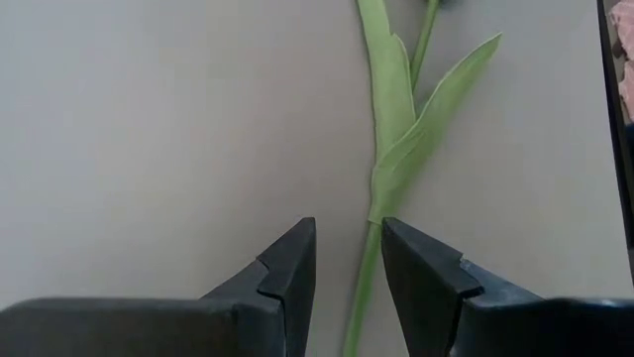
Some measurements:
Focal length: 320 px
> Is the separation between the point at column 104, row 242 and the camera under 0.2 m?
Yes.
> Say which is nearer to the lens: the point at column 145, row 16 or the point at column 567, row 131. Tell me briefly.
Looks like the point at column 145, row 16.
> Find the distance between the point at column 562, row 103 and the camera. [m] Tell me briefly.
Somewhere near 0.163 m.
